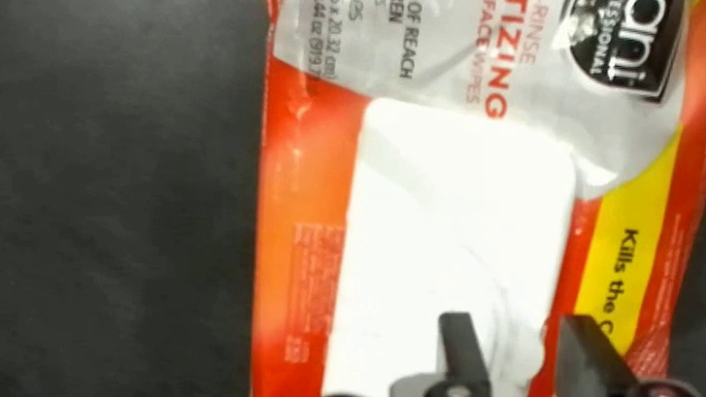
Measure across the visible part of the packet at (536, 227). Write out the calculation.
Real size ≈ 12.7 cm
Opposite edges: (258, 221), (694, 231)
Size in pixels = √((694 − 258)² + (231 − 221)²) = 436 px
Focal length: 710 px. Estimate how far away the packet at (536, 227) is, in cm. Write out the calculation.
Distance = focal length × real size ÷ size in pixels = 710 × 12.7 ÷ 436 = 20.7 cm
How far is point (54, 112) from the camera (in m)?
0.261
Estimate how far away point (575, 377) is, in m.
0.158
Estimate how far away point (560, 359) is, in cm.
17.0
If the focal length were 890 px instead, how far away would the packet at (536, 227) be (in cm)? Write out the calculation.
Distance = focal length × real size ÷ size in pixels = 890 × 12.7 ÷ 436 = 25.9 cm
